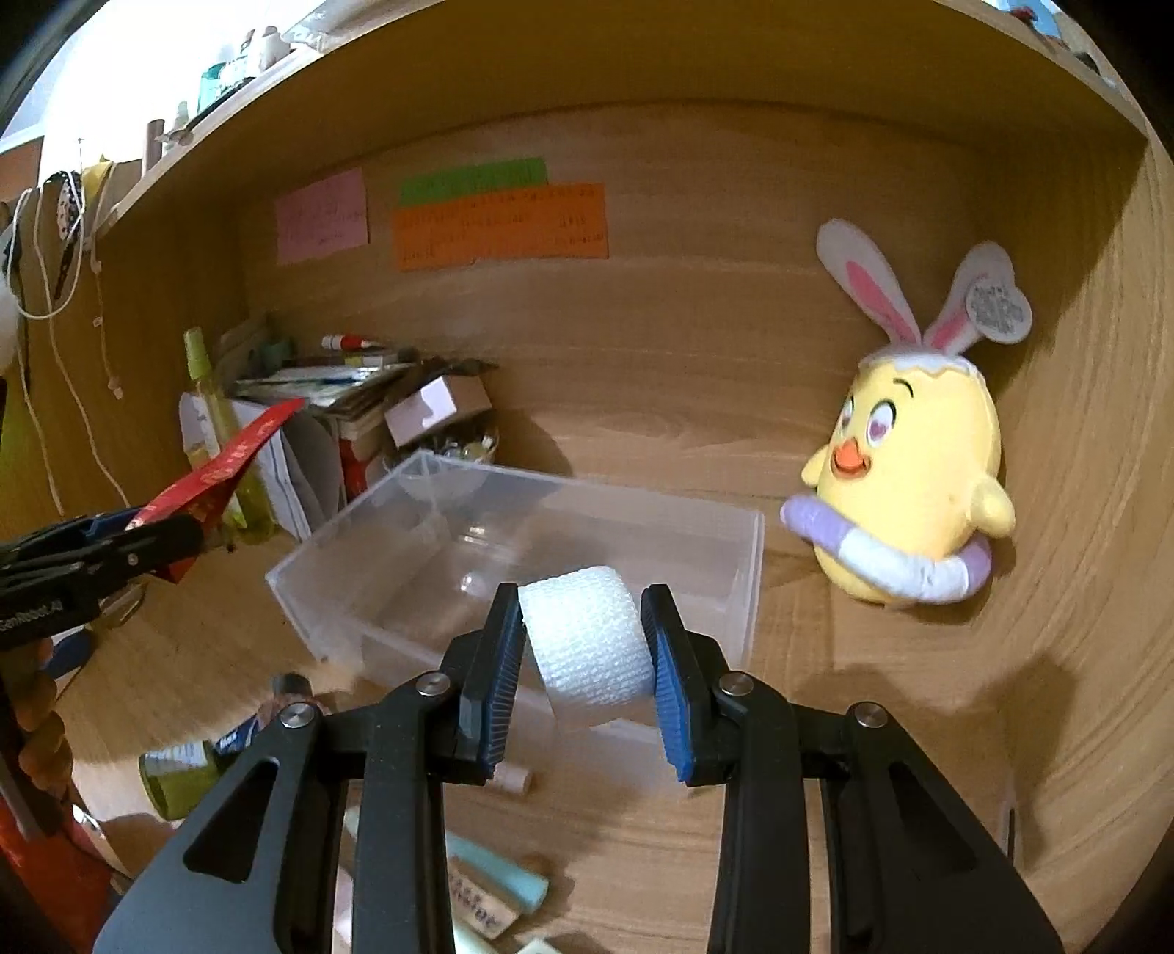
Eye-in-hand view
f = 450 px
As for the yellow chick plush at <899, 514> and the white tape roll at <585, 630>, the farther away is the yellow chick plush.
